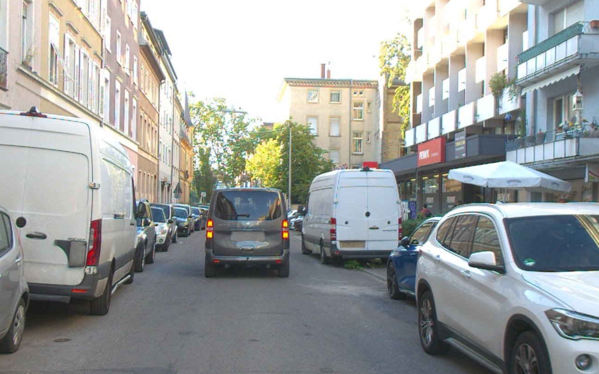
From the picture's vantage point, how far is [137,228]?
48.3ft

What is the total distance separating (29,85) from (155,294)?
10686 mm

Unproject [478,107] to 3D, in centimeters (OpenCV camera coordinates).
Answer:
(1144, -483, 4827)

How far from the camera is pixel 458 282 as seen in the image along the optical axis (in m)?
7.32

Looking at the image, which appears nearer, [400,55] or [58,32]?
[58,32]

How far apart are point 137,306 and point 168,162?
54.7 metres

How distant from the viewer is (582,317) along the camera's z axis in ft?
16.4

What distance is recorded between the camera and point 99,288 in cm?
937

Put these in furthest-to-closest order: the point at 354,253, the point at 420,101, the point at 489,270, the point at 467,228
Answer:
the point at 420,101, the point at 354,253, the point at 467,228, the point at 489,270

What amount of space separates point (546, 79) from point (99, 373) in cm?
2129

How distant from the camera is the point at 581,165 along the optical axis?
75.4ft

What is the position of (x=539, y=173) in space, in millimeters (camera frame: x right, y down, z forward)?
(7142, -374, 22560)

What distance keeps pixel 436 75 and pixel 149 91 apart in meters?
23.8

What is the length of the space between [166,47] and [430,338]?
58711 mm

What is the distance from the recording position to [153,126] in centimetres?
5329

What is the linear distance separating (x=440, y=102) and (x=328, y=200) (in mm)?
42129

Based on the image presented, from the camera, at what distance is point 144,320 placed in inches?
397

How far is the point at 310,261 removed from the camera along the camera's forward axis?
21422 mm

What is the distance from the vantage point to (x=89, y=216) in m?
9.15

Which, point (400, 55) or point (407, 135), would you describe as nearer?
point (407, 135)

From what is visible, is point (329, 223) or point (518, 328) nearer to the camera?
point (518, 328)

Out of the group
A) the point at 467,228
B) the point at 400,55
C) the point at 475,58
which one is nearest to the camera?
the point at 467,228

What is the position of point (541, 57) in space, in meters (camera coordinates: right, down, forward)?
(7.82, -3.99, 24.55)
